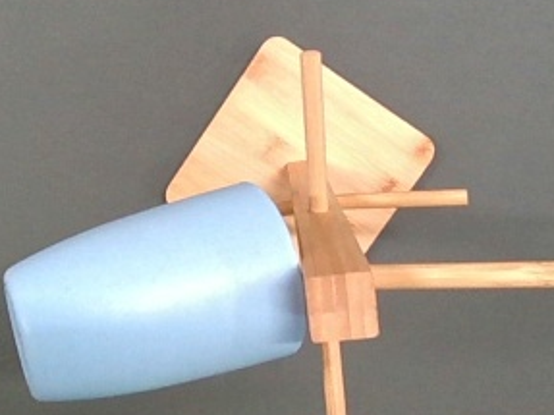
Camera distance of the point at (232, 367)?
Seen from the camera, the point at (232, 367) lies at a depth of 30.4 centimetres.
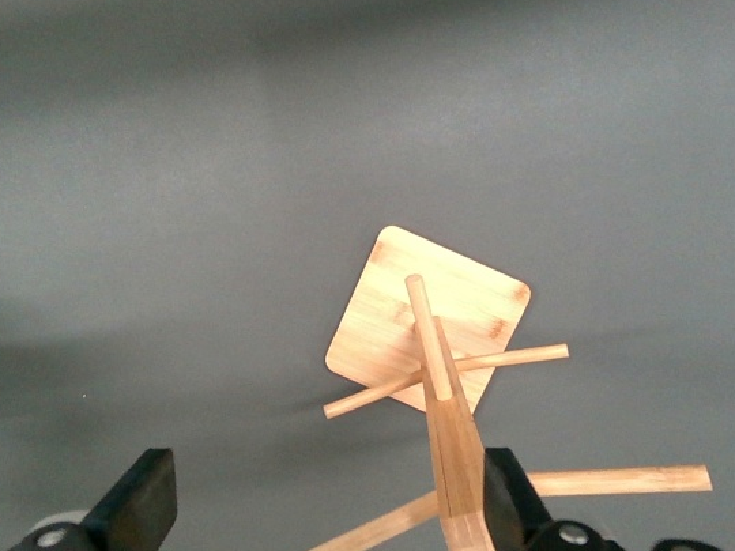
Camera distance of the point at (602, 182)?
Seen from the camera, the point at (602, 182) lies at a depth of 51.0 centimetres.
